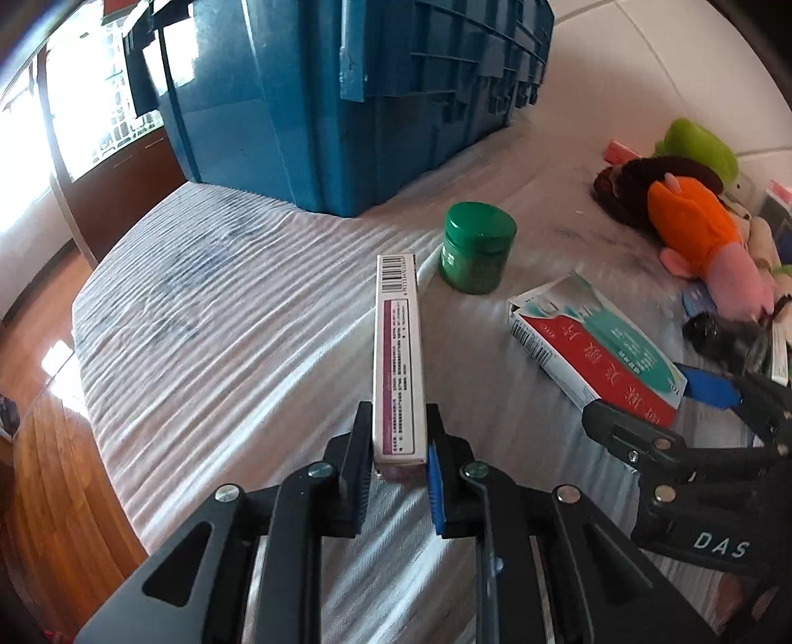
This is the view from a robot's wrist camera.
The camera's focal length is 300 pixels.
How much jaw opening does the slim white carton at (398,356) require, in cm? Somewhere near 1.7 centimeters.
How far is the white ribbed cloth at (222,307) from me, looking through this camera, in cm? Estimated at 16.0 centimeters.
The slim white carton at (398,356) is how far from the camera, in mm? It's roughly 105 millimeters from the lens.
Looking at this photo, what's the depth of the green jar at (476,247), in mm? The camera is 146 millimeters from the green jar at (476,247).
